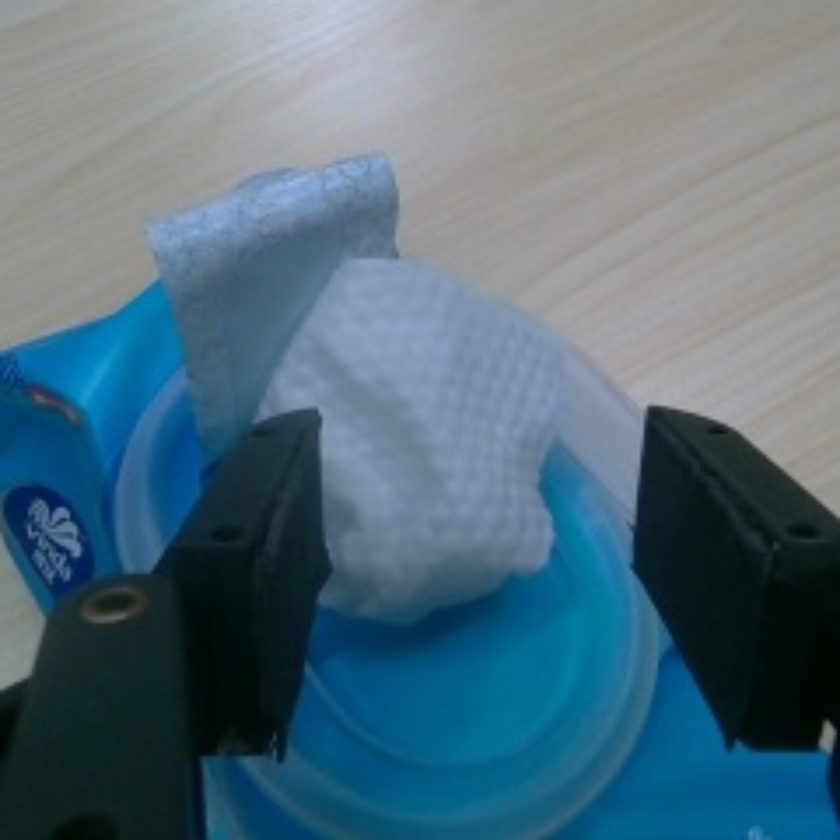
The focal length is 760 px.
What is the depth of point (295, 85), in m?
0.286
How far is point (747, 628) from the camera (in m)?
0.073
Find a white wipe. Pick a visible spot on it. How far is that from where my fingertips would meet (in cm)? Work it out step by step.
Where the fingertips would meet: pixel (474, 470), depth ~ 11.4 cm
White wipe: pixel (421, 362), depth ~ 11.2 cm
Ahead = object depth - fingertip depth = 11.2 - 11.4 = -0.2 cm
Right of the fingertips ~ -0.8 cm
Down from the fingertips ~ -1.6 cm
Total distance = sqrt(ahead**2 + right**2 + down**2) = sqrt((-0.2)**2 + (-0.8)**2 + (-1.6)**2) = 1.8 cm
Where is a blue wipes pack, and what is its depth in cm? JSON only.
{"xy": [505, 719], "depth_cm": 12.5}
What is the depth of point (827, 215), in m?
0.256
